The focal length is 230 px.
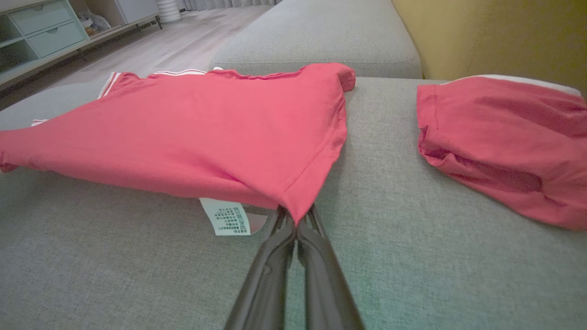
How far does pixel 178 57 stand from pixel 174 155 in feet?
6.477

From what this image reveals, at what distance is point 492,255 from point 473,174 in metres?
0.063

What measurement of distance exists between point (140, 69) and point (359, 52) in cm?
173.8

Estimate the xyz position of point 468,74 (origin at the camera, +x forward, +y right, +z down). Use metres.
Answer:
(0.429, 0.342, -0.213)

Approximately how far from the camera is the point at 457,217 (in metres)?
0.165

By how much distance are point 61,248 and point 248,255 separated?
158 mm

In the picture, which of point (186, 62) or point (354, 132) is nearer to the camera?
point (354, 132)

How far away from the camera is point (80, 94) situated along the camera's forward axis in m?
0.394

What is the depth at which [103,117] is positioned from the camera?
259 millimetres

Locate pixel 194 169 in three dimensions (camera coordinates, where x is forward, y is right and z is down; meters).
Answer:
(0.163, -0.072, -0.010)

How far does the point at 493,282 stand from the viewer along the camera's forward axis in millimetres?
136

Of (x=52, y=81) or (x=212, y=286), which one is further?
(x=52, y=81)

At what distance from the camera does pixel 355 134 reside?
23.6 centimetres

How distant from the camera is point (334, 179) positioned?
19.5 centimetres

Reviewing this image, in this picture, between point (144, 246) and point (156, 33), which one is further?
point (156, 33)

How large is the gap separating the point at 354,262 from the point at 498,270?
0.092 metres

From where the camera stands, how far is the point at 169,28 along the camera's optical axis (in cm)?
248.8

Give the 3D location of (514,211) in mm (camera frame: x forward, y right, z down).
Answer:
(165, 167, 22)

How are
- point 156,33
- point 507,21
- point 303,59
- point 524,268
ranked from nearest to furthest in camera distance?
1. point 524,268
2. point 507,21
3. point 303,59
4. point 156,33

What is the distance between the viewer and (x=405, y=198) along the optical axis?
0.586 ft

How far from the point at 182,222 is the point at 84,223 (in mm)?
92

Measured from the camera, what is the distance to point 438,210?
170 mm

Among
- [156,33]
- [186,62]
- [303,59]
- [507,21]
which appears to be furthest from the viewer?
[156,33]
